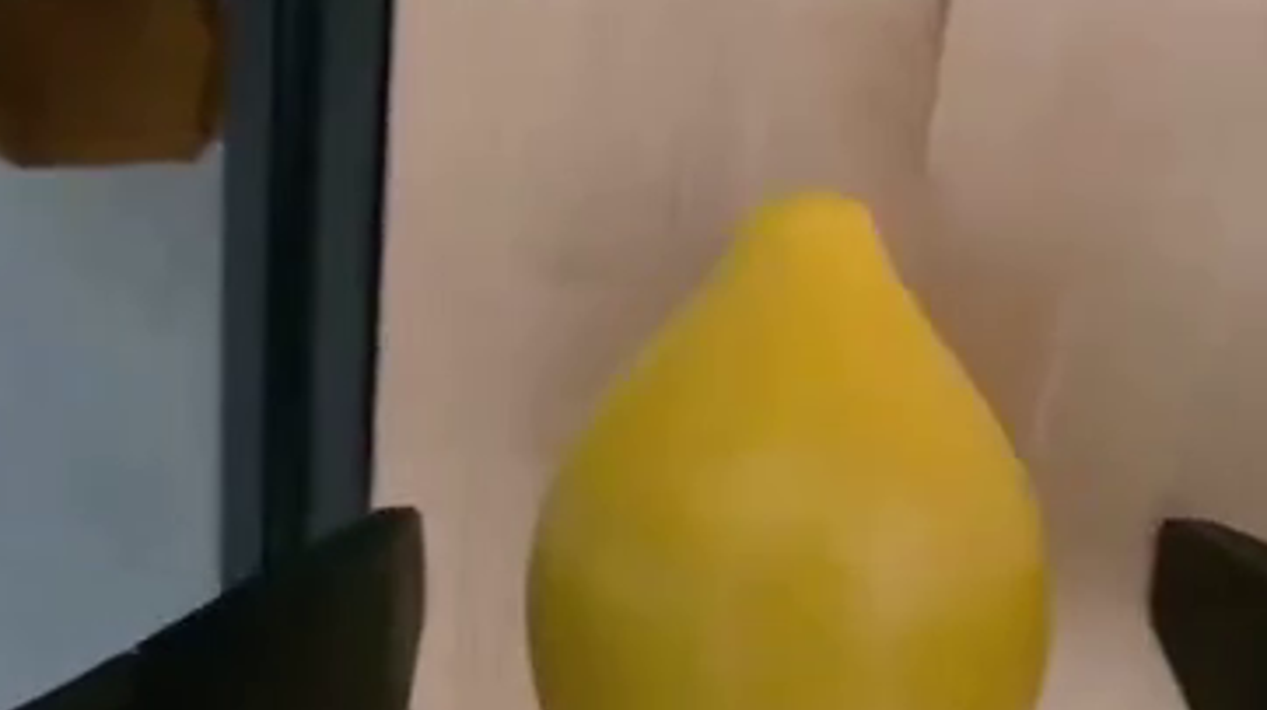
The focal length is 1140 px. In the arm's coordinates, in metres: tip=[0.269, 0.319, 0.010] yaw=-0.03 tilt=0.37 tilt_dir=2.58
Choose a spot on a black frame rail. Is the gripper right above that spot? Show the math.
Black frame rail: pixel (313, 120)
Spot straight below the gripper: (781, 564)
Offset right in the image ~ -0.050 m
Offset up in the image ~ 0.042 m
Image right, in the arm's axes = (cos(yaw), sin(yaw)) = (cos(-0.03), sin(-0.03)) = (1.000, -0.030)
Image up, in the arm's axes = (-sin(yaw), cos(yaw)) = (0.030, 1.000)
Move = offset right * image right + offset up * image up = -0.050 * (1.000, -0.030) + 0.042 * (0.030, 1.000) = (-0.049, 0.044) m
Target = tip + move = (0.269, 0.319) + (-0.049, 0.044) = (0.220, 0.363) m
Distance to move = sqrt((-0.049)**2 + 0.044**2) = 0.066 m
Lined up (within 0.02 m)? 0.066 >= 0.02, so no
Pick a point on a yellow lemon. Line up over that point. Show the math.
Yellow lemon: pixel (785, 480)
Spot straight below the gripper: (781, 564)
Offset right in the image ~ 0.006 m
Offset up in the image ~ 0.014 m
Image right, in the arm's axes = (cos(yaw), sin(yaw)) = (cos(-0.03), sin(-0.03)) = (1.000, -0.030)
Image up, in the arm's axes = (-sin(yaw), cos(yaw)) = (0.030, 1.000)
Move = offset right * image right + offset up * image up = 0.006 * (1.000, -0.030) + 0.014 * (0.030, 1.000) = (0.006, 0.014) m
Target = tip + move = (0.269, 0.319) + (0.006, 0.014) = (0.275, 0.333) m
Distance to move = sqrt(0.006**2 + 0.014**2) = 0.015 m
Lined up already (within 0.02 m)? 0.015 < 0.02, so yes
